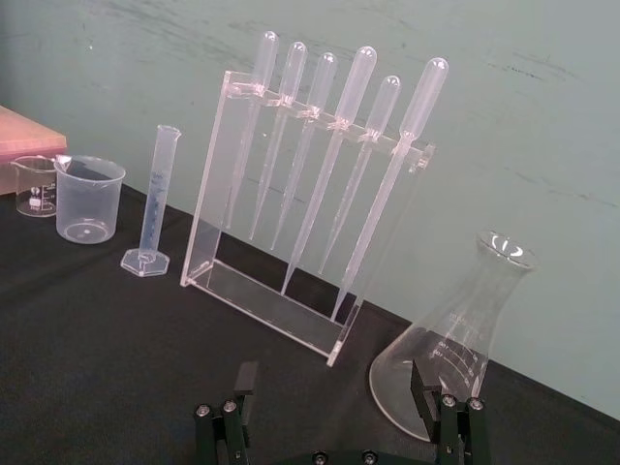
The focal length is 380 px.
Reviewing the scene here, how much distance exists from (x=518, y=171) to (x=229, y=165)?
433mm

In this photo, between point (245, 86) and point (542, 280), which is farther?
point (542, 280)

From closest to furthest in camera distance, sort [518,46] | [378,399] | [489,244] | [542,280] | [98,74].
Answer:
[489,244] < [378,399] < [518,46] < [542,280] < [98,74]

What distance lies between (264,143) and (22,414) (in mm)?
548

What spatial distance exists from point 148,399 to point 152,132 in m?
0.643

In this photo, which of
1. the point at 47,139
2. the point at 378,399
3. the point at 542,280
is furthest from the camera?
the point at 542,280

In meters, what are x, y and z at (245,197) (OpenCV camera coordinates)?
(-0.131, -0.080, 0.735)

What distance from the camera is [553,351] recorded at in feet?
1.969

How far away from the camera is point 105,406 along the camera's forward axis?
0.229m

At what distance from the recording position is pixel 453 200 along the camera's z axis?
0.590 metres

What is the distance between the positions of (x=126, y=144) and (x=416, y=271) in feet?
2.087

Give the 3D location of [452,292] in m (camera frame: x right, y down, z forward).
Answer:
(0.097, 0.037, 0.267)

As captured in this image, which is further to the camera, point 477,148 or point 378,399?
point 477,148

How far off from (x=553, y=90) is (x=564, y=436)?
420mm

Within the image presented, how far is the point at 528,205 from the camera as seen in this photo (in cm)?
55.5

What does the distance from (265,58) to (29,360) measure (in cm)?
25.4

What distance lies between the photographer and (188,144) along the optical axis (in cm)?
73.9

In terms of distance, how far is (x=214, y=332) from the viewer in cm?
30.9

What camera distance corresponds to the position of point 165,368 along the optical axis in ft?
0.872

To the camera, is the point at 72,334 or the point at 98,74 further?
the point at 98,74

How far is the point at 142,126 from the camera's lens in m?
0.762

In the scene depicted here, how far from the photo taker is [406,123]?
25.4 centimetres

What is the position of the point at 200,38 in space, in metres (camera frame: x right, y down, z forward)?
(-0.198, -0.349, 0.659)
